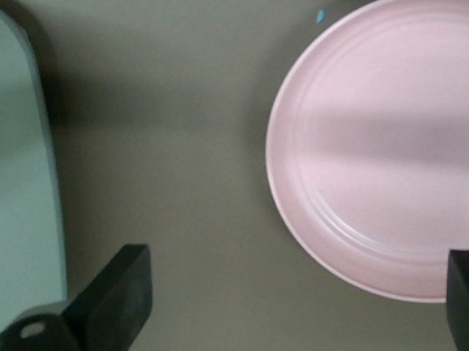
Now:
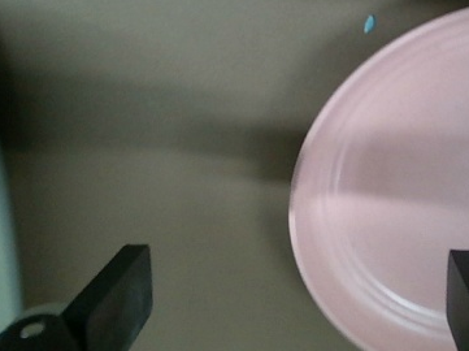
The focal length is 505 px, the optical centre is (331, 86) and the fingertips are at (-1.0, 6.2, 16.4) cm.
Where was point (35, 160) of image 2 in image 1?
[76, 140]
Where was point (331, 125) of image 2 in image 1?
[293, 97]
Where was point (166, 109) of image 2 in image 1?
[174, 92]
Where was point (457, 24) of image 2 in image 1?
[383, 10]
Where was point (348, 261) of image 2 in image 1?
[319, 206]
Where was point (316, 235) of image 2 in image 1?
[290, 186]
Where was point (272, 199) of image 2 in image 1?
[257, 161]
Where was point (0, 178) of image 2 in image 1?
[49, 156]
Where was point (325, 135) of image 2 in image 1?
[289, 107]
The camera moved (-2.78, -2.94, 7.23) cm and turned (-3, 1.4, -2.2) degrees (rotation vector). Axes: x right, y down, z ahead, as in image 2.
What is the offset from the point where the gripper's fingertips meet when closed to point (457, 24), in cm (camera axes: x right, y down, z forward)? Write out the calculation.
In image 1: (383, 10)
Lens distortion: small
Corrected for the turn = (383, 10) rotated by (3, -1.4, 2.2) degrees = (374, -15)
Parallax in x = 374 - 457 = -83 px
Pixels from centre = 374 - 331 = 43 px
Depth = (focal length * move right - pixels from centre * move ahead) / parallax = (505 * (-2.78) - 43 * 7.23) / (-83) = (-1403.9 - 310.89) / (-83) = -1714.79 / (-83) = 20.7 cm
Right of the camera = (x - centre x) * depth / focal length = (457 - 331) * 20.7 / 505 = 5.2 cm
Down from the camera = (y - centre y) * depth / focal length = (24 - 86) * 20.7 / 505 = -2.5 cm
Offset = (right, down, depth) - fingertips = (5.2, -2.5, 20.7) - (-1.0, 6.2, 16.4) = (6.2, -8.7, 4.3) cm
Between the fingers? no
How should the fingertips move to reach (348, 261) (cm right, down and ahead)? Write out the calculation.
In image 1: (319, 206)
Lens distortion: small
Corrected for the turn = (319, 206) rotated by (3, -1.4, 2.2) degrees = (303, 178)
Parallax in y = 178 - 261 = -83 px
Pixels from centre = 178 - 86 = 92 px
Depth = (focal length * move down - pixels from centre * move ahead) / parallax = (505 * (-2.94) - 92 * 7.23) / (-83) = (-1484.7 - 665.16) / (-83) = -2149.86 / (-83) = 25.9 cm
Right of the camera = (x - centre x) * depth / focal length = (348 - 331) * 25.9 / 505 = 0.9 cm
Down from the camera = (y - centre y) * depth / focal length = (261 - 86) * 25.9 / 505 = 9.0 cm
Offset = (right, down, depth) - fingertips = (0.9, 9.0, 25.9) - (-1.0, 6.2, 16.4) = (1.9, 2.8, 9.5) cm
Between the fingers? no
